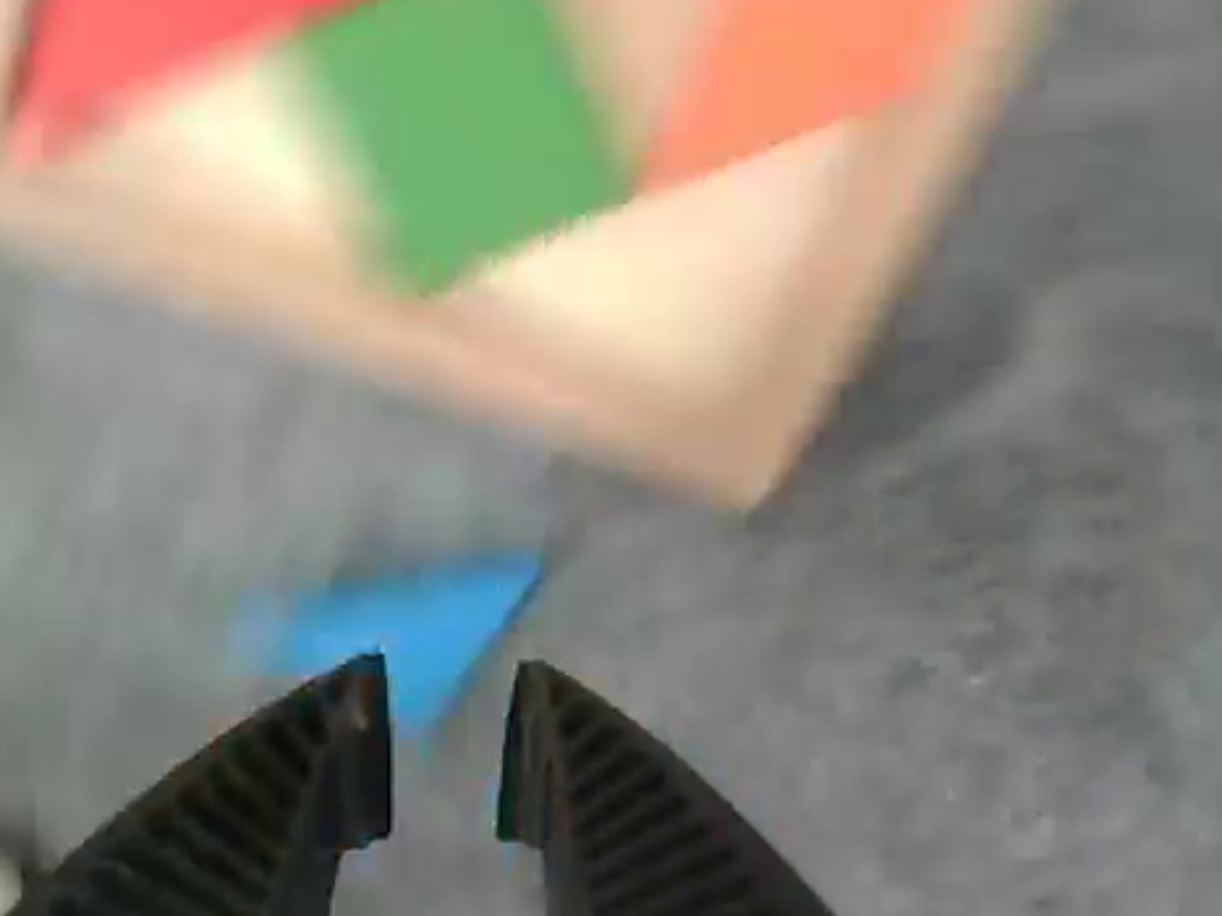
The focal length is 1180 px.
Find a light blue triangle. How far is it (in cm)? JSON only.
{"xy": [409, 621], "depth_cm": 17.6}
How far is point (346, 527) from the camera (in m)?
0.178
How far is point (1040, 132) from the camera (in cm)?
15.6
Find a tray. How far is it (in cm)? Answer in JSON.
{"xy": [673, 338], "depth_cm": 16.0}
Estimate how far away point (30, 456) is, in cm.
17.3
